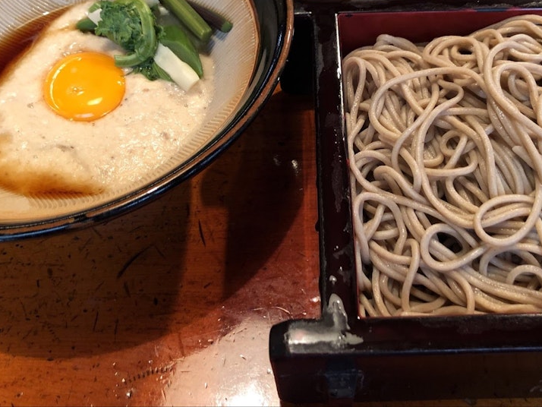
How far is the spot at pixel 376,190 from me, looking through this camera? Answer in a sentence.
The distance from the camera to the spot at pixel 376,190 is 30.2 cm.

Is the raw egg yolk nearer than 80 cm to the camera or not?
Yes

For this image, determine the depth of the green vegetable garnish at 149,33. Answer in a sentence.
Measured from the camera, the green vegetable garnish at 149,33 is 34.3 cm away.

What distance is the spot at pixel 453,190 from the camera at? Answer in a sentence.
The distance between the camera and the spot at pixel 453,190 comes out to 30.1 cm.

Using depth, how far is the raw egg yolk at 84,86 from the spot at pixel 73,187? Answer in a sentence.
The distance from the raw egg yolk at 84,86 to the spot at pixel 73,187 is 5.5 cm.

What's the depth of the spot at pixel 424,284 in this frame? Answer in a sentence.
The scene depth at the spot at pixel 424,284 is 28.8 cm.

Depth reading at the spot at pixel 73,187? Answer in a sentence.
Relative to the camera, the spot at pixel 73,187 sits at a depth of 31.0 cm.

